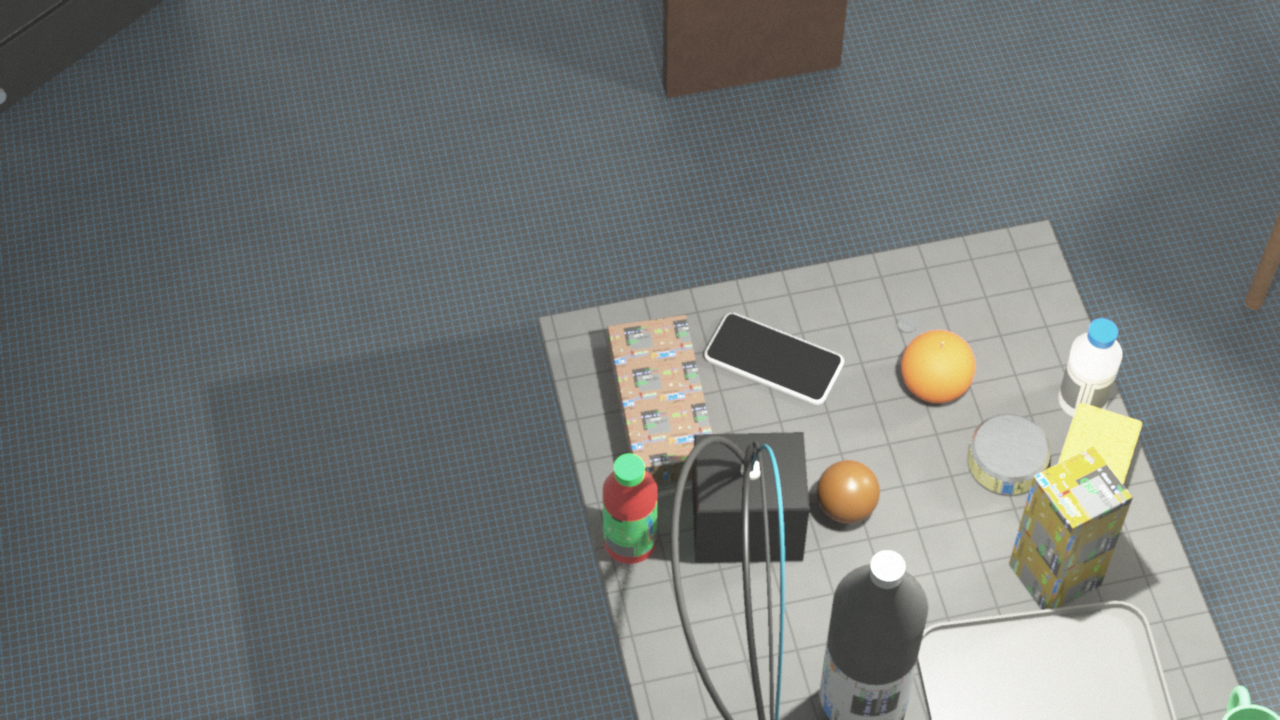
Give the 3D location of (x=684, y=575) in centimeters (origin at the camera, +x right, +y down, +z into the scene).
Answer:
(4.6, 22.5, 236.3)

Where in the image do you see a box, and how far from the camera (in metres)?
[1069,529], 2.189 metres

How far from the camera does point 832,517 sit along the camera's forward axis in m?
2.368

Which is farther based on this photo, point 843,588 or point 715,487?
point 715,487

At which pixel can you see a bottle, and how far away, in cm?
(872, 642), 205.8 cm

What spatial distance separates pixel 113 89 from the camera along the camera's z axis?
3.821 meters

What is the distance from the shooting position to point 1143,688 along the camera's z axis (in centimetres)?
228.7

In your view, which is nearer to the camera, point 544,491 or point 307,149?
point 544,491

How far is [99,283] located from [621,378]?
143.4cm

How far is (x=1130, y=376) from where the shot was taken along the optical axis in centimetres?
349.9

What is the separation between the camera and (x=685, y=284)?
11.801 feet

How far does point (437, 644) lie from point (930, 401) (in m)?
1.069

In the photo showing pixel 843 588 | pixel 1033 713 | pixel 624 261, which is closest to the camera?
pixel 843 588

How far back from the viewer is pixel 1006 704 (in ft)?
7.475

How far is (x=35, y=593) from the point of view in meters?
3.301

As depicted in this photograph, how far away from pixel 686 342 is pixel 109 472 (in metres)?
1.280

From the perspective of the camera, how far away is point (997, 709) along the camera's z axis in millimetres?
2275

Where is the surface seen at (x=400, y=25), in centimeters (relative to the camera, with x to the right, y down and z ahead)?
(-41.3, -57.6, 389.7)

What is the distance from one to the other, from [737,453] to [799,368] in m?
0.248
